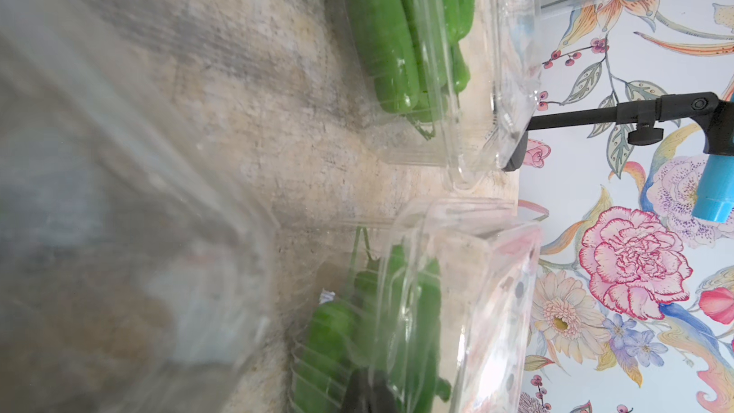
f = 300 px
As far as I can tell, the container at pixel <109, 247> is 0.083 m from the camera.
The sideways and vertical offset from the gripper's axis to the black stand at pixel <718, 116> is 0.337 m right and 0.038 m up.
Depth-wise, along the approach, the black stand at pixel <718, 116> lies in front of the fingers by 0.239 m.
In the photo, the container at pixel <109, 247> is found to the left of the gripper.
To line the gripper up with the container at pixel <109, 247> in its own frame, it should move 0.072 m left and 0.044 m up.
